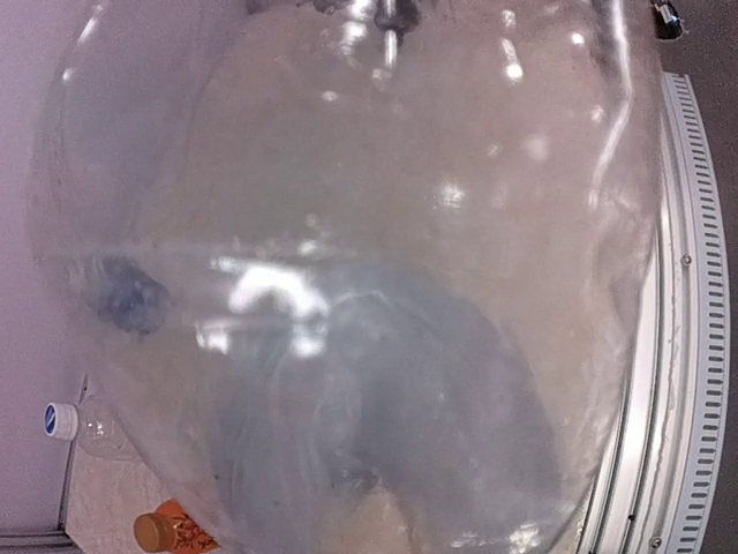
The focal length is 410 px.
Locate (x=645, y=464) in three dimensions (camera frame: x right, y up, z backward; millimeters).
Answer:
(246, -167, -281)

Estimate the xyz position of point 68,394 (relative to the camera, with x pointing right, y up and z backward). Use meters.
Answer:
(-0.511, -0.197, -0.538)

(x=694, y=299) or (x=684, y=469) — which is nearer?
(x=684, y=469)

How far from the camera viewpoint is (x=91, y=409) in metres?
0.282

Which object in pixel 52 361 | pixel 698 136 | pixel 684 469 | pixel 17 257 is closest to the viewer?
pixel 684 469

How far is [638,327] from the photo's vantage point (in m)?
0.323

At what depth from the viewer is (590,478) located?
0.978 feet

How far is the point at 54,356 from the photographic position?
20.24 inches

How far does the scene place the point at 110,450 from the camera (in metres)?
0.289

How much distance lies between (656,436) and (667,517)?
8.0cm

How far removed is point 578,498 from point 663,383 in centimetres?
13.0

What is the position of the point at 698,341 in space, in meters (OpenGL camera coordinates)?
(0.313, -0.060, -0.297)

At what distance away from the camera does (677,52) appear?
39.9 centimetres

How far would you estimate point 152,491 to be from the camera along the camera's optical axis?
43.2cm

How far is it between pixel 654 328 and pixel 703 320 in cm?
5.8

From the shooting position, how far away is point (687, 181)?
34.6 centimetres

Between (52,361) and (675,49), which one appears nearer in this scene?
(675,49)

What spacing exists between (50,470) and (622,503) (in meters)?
0.809

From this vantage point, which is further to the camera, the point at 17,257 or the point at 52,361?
the point at 52,361

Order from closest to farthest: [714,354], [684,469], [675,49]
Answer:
[684,469] < [714,354] < [675,49]

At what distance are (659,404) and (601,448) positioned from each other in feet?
0.224

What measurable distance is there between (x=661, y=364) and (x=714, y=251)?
0.453 feet

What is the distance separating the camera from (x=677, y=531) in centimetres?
24.4
